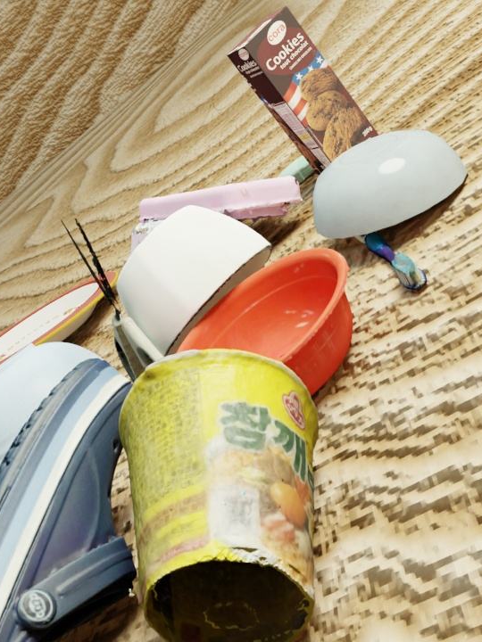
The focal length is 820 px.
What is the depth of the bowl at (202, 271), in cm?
59.5
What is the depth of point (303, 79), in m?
0.669
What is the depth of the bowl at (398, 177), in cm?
56.3
